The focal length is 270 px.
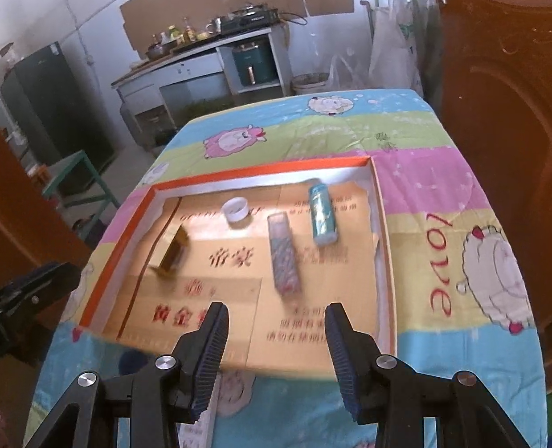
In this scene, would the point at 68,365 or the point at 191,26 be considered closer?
the point at 68,365

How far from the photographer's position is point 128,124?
2.071 m

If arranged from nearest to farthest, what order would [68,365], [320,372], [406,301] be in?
[320,372] → [406,301] → [68,365]

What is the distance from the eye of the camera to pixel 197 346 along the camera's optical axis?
8.4 cm

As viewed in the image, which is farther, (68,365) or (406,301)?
(68,365)

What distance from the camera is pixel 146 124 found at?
1888 mm

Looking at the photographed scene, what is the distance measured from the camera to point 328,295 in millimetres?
223

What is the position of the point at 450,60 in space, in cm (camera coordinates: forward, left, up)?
(65.7, -57.2, 55.4)

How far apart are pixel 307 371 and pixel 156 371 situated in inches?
5.68

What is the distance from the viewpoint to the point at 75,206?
180.6cm

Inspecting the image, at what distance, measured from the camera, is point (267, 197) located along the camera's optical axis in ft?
1.075

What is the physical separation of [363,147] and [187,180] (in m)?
0.247

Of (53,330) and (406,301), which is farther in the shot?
(53,330)

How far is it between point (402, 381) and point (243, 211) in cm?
26.3

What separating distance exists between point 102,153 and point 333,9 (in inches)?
97.57

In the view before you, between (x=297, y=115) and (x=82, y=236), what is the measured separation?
5.153 feet

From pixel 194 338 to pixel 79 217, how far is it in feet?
6.894

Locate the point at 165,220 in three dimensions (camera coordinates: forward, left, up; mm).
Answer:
(353, 150, 6)

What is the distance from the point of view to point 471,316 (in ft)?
0.570

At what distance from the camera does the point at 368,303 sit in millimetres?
208

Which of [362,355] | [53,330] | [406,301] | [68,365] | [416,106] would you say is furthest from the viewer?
[416,106]

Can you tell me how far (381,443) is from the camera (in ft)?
0.150

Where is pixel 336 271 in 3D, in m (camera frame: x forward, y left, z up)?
(0.235, -0.053, -0.042)
